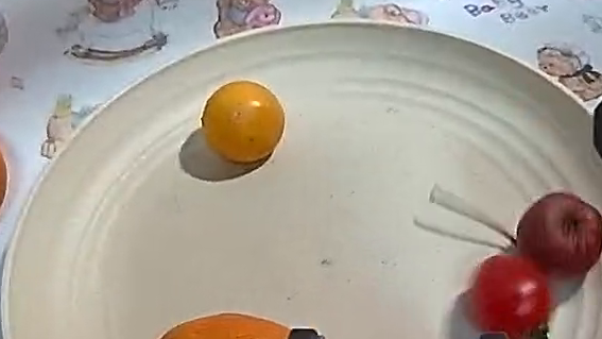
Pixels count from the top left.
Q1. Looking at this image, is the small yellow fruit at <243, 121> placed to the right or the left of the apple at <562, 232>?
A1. Left

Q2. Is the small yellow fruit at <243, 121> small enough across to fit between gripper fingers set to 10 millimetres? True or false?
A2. False

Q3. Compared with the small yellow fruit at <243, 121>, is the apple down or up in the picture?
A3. Down

